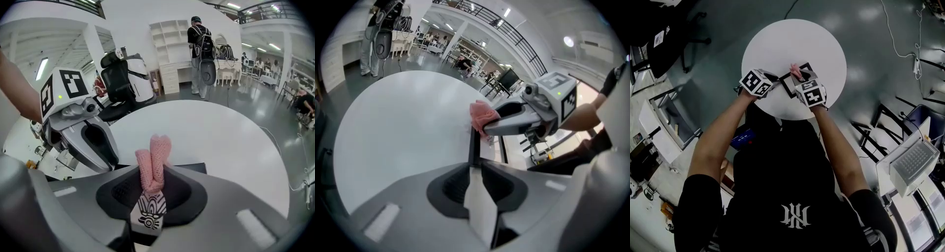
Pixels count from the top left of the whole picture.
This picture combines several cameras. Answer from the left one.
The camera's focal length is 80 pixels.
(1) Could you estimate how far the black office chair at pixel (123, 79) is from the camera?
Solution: 0.99 m
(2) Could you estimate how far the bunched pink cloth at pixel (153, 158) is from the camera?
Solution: 0.09 m
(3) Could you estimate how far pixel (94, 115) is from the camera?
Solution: 0.14 m
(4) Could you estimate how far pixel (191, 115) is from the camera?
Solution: 0.22 m
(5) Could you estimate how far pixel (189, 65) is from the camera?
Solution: 1.60 m
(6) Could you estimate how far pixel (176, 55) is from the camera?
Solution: 1.75 m
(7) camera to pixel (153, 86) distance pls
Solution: 1.87 m
